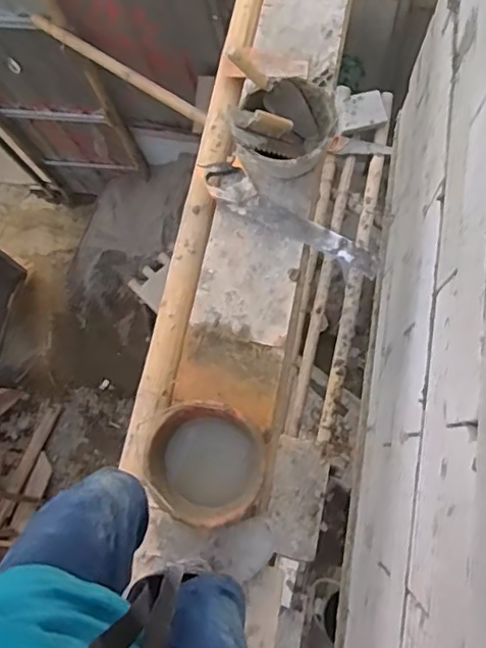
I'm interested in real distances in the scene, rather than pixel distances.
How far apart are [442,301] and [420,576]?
0.513 meters

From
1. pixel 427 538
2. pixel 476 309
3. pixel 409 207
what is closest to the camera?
pixel 476 309

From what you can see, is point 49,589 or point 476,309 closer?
point 49,589

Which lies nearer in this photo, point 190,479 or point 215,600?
point 215,600

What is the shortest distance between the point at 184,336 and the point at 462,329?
26.71 inches

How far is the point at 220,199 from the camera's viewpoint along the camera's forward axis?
4.821ft

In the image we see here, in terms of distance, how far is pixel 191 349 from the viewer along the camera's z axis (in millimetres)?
1438

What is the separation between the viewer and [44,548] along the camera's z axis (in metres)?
0.678

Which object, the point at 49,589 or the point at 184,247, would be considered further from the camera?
the point at 184,247

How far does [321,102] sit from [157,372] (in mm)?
763

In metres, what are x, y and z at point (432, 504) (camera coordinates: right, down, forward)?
(0.332, 0.311, 1.052)

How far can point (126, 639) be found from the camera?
55.4cm

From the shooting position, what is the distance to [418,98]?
1978 mm

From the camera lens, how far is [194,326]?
145.2 centimetres

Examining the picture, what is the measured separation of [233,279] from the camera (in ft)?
4.776

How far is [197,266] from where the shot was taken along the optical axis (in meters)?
1.490

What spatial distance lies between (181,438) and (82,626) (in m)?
0.679

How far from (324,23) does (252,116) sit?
0.472 m

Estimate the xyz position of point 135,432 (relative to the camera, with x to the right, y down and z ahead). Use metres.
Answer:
(-0.245, 0.243, 1.440)

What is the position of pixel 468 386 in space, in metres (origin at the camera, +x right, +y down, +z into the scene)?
(0.360, 0.098, 0.937)

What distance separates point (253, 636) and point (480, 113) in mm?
1142

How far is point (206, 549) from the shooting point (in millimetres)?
1248

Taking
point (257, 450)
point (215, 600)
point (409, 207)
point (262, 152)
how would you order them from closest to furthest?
1. point (215, 600)
2. point (257, 450)
3. point (262, 152)
4. point (409, 207)
